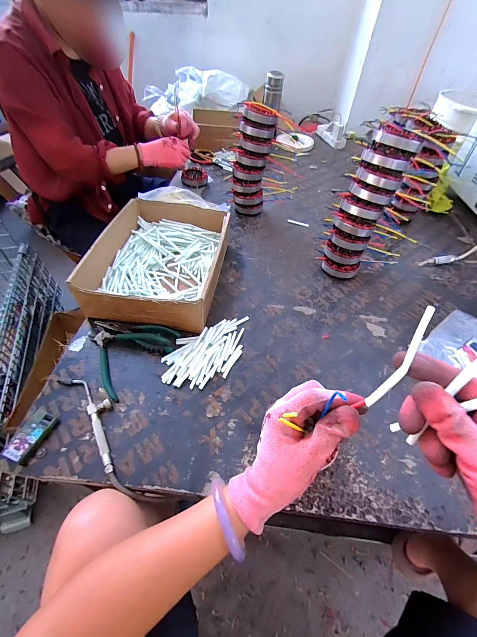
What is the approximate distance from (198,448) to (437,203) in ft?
3.214

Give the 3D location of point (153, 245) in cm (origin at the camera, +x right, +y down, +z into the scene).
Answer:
(-20.1, -17.2, 66.1)

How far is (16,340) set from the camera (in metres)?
0.800

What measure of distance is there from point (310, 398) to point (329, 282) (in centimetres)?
46.9

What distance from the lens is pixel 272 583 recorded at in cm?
73.1

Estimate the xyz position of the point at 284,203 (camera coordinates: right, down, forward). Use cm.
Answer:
(14.5, -36.0, 87.6)

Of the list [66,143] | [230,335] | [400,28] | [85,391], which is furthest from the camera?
[400,28]

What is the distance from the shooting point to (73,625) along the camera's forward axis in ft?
0.721

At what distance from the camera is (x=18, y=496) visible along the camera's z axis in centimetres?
70.0

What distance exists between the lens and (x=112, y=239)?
0.606 meters

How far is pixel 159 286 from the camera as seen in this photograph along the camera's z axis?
1.937ft

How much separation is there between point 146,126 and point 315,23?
1.196 meters

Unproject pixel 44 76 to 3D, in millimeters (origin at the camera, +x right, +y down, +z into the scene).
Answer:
(-462, -575, 667)

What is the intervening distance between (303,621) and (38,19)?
155.6cm

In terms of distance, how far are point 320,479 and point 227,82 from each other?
1560 millimetres

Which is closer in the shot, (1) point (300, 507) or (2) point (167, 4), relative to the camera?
(1) point (300, 507)

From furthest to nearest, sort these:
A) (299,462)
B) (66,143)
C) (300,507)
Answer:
(66,143), (300,507), (299,462)

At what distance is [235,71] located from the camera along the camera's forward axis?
5.118ft

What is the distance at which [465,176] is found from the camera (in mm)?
835

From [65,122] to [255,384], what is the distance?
806mm

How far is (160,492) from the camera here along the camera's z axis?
37.1cm

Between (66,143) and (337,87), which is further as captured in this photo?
(337,87)
